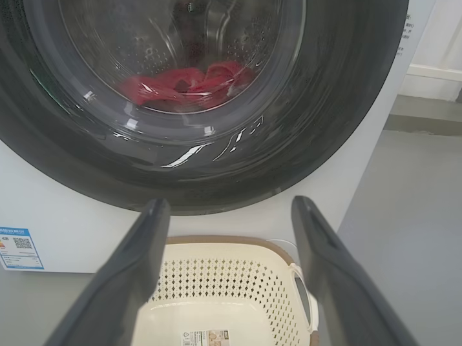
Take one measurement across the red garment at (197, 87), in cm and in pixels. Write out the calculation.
Actual size ≈ 18.8 cm
Endpoints: (129, 98), (252, 79)
Apparent size = √((252 − 129)² + (98 − 79)²) = 124 px
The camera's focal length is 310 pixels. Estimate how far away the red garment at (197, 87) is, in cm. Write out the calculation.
Distance = focal length × actual size ÷ apparent size = 310 × 18.8 ÷ 124 = 47.0 cm
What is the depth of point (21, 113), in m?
0.36
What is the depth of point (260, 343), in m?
0.54
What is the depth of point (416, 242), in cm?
79.7
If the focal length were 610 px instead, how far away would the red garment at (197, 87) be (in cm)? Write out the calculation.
Distance = focal length × actual size ÷ apparent size = 610 × 18.8 ÷ 124 = 92.5 cm
